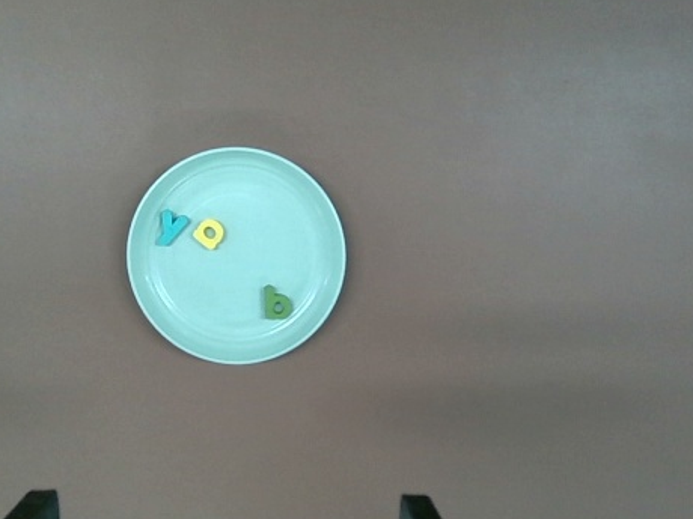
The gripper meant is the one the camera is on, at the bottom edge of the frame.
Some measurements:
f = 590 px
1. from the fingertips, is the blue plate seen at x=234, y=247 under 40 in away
Yes.
